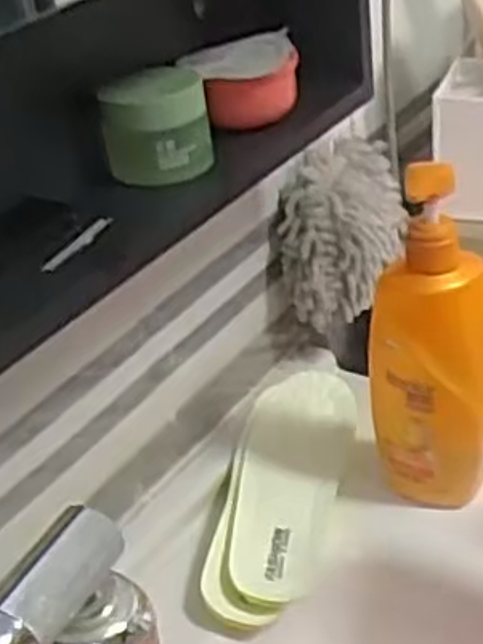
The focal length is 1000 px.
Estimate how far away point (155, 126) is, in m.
0.56
